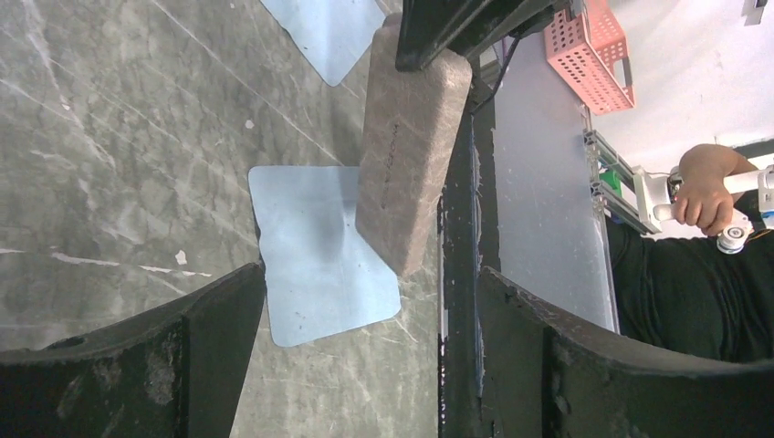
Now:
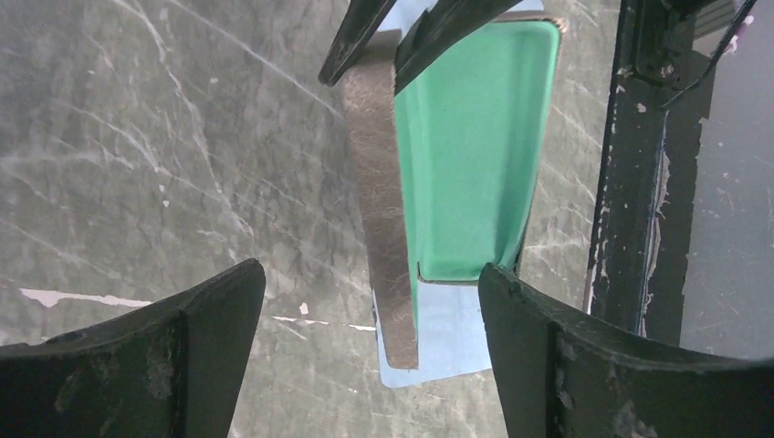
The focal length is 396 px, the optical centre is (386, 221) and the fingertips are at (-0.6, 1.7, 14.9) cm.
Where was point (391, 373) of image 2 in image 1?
[282, 331]
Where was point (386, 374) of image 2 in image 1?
[278, 332]
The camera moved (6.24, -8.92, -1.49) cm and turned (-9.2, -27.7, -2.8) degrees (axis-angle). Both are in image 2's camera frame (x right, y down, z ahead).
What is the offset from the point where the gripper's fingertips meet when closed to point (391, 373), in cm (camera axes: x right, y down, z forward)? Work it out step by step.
Same point in image 1: (282, 331)
Lens distortion: small
Without the rotation = (282, 331) rotated by (9.2, 27.7, 2.8) degrees = (474, 263)
Disparity in y = 263 - 373 = -110 px
Pixels from centre = 263 - 221 = 42 px
Depth = (focal length · move down - pixels from centre · move ahead) / disparity = (396 · (-8.92) - 42 · (-1.49)) / (-110) = (-3532.32 - (-62.58)) / (-110) = -3469.74 / (-110) = 31.5 cm
Right of the camera = (x - centre x) · depth / focal length = (391 - 386) · 31.5 / 396 = 0.4 cm
Down from the camera = (y - centre y) · depth / focal length = (373 - 221) · 31.5 / 396 = 12.1 cm
From the fingertips = (right, down, depth) - fingertips = (0.4, 12.1, 31.5) - (-0.6, 1.7, 14.9) = (1.0, 10.4, 16.6) cm
If I closed now, would that point be between the fingertips? no
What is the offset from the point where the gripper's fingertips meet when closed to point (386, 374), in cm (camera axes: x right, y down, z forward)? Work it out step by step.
Same point in image 1: (278, 332)
Lens distortion: small
Without the rotation = (278, 332) rotated by (9.2, 27.7, 2.8) degrees = (470, 263)
Disparity in y = 263 - 374 = -111 px
Pixels from centre = 263 - 221 = 42 px
Depth = (focal length · move down - pixels from centre · move ahead) / disparity = (396 · (-8.92) - 42 · (-1.49)) / (-111) = (-3532.32 - (-62.58)) / (-111) = -3469.74 / (-111) = 31.3 cm
Right of the camera = (x - centre x) · depth / focal length = (386 - 386) · 31.3 / 396 = 0.0 cm
Down from the camera = (y - centre y) · depth / focal length = (374 - 221) · 31.3 / 396 = 12.1 cm
From the fingertips = (right, down, depth) - fingertips = (0.0, 12.1, 31.3) - (-0.6, 1.7, 14.9) = (0.6, 10.4, 16.4) cm
If I closed now, would that point be between the fingertips? no
